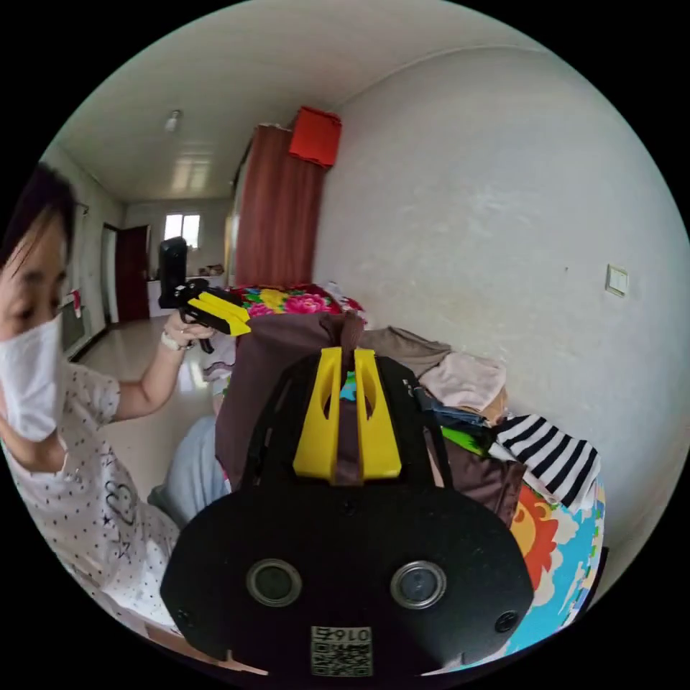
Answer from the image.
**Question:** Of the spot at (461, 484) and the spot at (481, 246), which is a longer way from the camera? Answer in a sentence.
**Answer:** The spot at (481, 246) is further.

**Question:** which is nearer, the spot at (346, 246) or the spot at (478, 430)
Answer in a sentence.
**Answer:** The spot at (478, 430) is nearer the lens.

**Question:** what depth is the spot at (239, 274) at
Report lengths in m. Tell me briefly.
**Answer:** 1.75 m or so.

